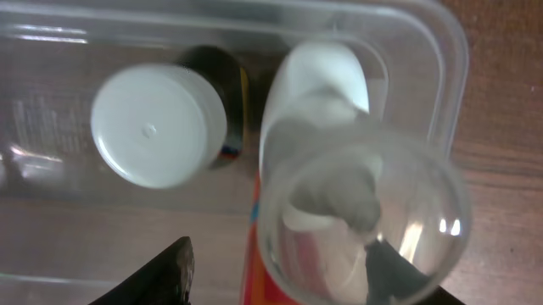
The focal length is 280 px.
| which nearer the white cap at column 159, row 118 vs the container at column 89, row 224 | The white cap. |
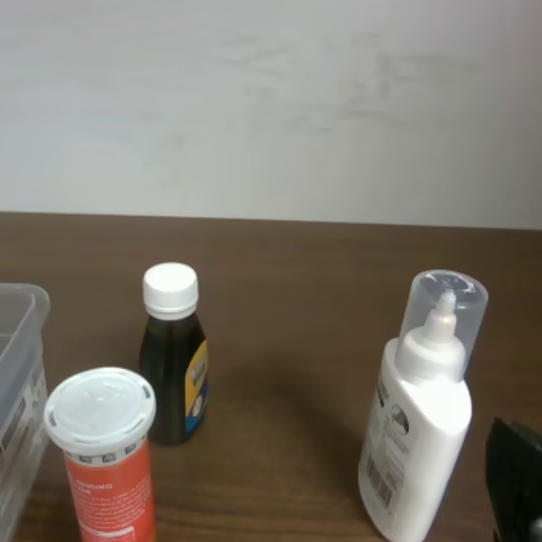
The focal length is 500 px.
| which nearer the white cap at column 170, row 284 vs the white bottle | The white bottle. |
